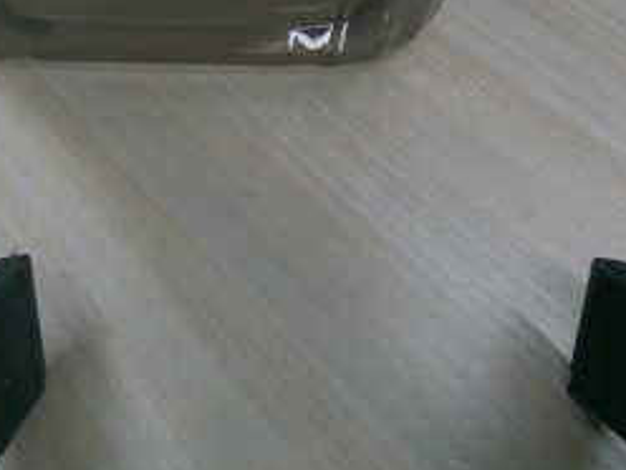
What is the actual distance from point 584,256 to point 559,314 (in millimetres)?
14

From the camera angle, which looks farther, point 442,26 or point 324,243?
point 442,26

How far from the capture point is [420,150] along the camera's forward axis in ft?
0.400

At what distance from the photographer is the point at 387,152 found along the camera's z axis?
12.1 centimetres

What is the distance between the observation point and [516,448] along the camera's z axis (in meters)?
0.095

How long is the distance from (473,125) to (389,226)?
3.3cm

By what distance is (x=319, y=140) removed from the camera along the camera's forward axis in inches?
4.74

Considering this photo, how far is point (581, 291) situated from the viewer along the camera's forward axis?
0.361ft

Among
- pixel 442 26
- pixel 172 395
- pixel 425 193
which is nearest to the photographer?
pixel 172 395

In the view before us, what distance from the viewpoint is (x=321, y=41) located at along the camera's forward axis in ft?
0.431

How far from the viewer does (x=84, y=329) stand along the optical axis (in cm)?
9.6

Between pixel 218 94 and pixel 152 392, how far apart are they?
0.220ft

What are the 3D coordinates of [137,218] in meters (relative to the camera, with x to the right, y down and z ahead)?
(-0.035, -0.003, 0.108)

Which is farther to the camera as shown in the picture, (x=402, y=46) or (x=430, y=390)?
(x=402, y=46)

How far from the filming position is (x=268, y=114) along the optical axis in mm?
122

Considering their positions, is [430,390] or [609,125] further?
[609,125]

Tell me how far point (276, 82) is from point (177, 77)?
23 mm

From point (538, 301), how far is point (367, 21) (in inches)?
2.99

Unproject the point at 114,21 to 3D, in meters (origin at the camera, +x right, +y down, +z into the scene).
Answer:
(-0.048, -0.052, 0.128)

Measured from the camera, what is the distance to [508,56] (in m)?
0.137

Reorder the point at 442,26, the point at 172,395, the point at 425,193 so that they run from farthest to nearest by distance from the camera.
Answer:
the point at 442,26 → the point at 425,193 → the point at 172,395

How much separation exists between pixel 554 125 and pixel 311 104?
54 mm

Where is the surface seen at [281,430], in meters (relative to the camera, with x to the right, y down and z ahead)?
(-0.006, 0.033, 0.092)
